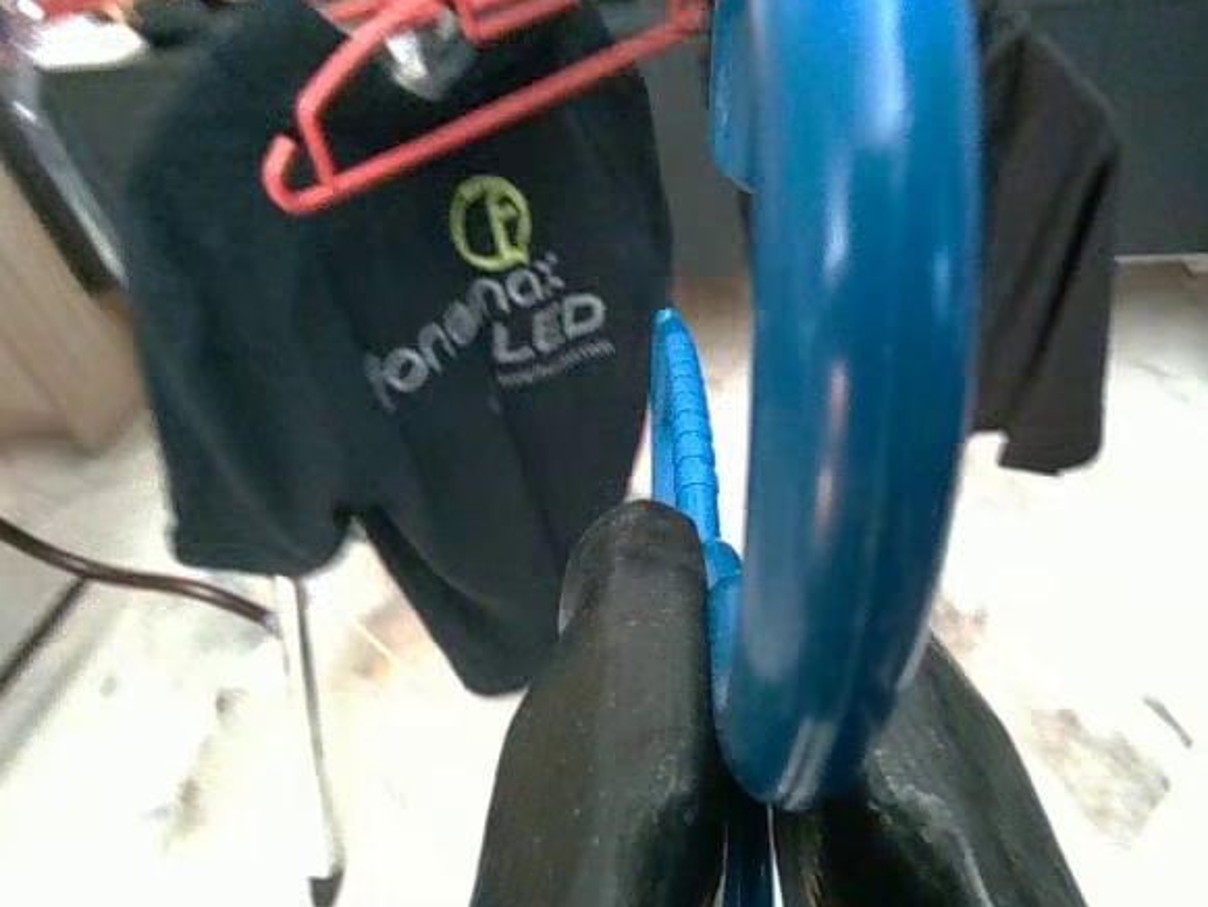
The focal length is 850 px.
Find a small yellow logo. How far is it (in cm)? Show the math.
Pixel: (491, 211)
Edge pixels: (490, 177), (490, 271)
Size in the image = 271 − 177 = 94 px
Real size ≈ 5.4 cm
Depth = focal length × real size / size in the image = 850 × 5.4 / 94 = 48.8 cm
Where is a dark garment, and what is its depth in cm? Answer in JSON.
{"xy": [412, 360], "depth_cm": 48.6}
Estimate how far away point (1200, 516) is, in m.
1.079
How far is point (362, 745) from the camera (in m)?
0.950
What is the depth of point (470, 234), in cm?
48.0
